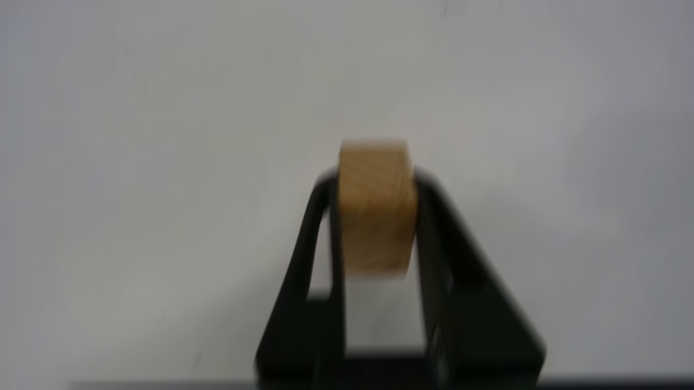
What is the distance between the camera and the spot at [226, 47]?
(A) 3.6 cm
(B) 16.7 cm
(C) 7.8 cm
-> (B) 16.7 cm
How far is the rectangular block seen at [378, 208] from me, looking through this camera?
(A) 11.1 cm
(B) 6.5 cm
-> (A) 11.1 cm
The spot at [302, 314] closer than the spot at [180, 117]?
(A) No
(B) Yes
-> (B) Yes
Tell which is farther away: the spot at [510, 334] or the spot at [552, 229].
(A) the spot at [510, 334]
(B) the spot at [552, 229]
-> (B) the spot at [552, 229]
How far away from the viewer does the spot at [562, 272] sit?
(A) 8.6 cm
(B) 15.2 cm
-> (B) 15.2 cm
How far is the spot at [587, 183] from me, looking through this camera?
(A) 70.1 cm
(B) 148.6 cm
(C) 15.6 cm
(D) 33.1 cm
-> (C) 15.6 cm
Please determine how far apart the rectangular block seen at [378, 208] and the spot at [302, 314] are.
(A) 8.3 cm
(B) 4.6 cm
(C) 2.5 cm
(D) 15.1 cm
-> (B) 4.6 cm
